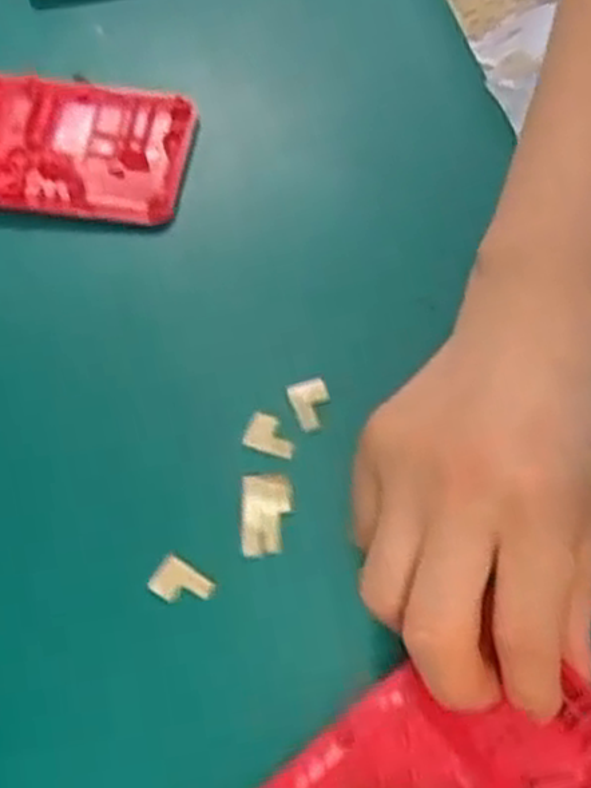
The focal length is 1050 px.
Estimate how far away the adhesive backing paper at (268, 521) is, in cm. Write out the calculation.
Opposite edges: (267, 474), (265, 557)
Physical size ~ 2.8 cm
Apparent size = sqrt((267 - 265)**2 + (557 - 474)**2) = 83 px
Distance = focal length * physical size / apparent size = 1050 * 2.8 / 83 = 35.4 cm
